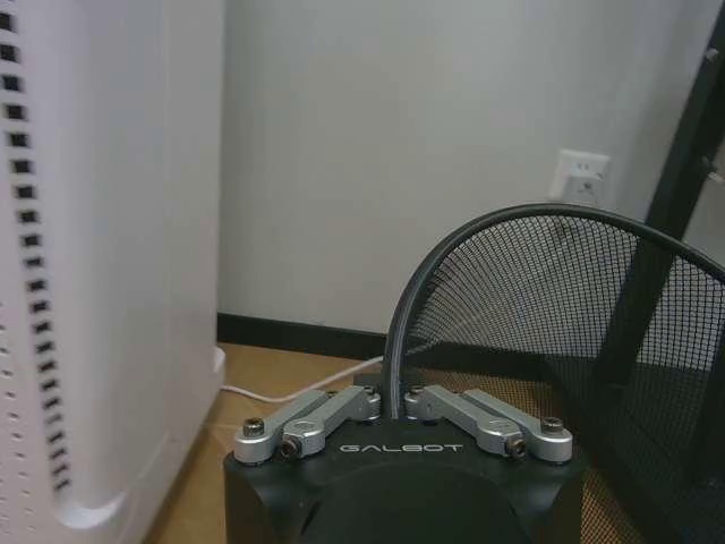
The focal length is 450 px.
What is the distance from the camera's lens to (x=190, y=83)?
424 mm

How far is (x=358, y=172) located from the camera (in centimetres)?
74.0

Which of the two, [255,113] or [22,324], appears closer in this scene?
[22,324]

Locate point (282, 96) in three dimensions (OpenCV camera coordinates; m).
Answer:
(-0.126, -0.280, 0.700)

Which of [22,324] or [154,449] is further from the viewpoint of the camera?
[154,449]

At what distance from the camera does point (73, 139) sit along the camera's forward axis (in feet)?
0.836

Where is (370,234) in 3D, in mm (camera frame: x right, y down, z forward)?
(13, -72, 776)

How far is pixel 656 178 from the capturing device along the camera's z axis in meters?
0.740

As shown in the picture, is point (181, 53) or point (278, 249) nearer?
point (181, 53)

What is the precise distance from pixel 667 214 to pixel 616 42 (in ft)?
0.915

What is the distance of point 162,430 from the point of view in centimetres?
45.2

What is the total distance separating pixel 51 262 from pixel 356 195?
535 mm

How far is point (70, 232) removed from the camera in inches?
10.47

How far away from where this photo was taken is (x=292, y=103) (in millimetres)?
704

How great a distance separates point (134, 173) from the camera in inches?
12.97

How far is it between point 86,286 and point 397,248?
1.819 feet

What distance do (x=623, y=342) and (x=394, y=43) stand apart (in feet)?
1.899
